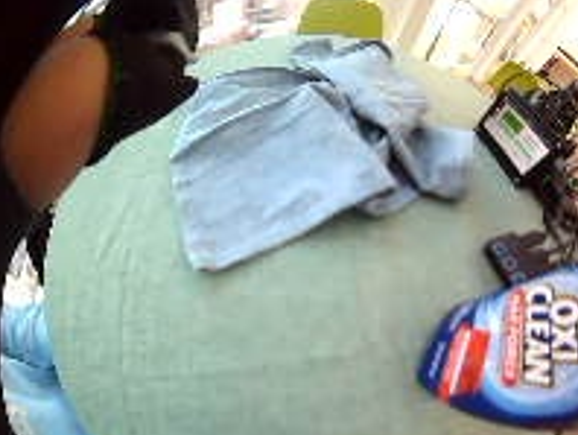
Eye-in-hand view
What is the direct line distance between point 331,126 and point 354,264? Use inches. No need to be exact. 5 in
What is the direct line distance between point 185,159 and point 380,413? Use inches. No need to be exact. 12 in
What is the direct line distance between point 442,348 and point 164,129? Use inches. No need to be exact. 15 in
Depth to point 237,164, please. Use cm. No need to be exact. 24 cm
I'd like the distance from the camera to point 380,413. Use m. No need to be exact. 0.12 m
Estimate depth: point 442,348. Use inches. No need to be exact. 5 in
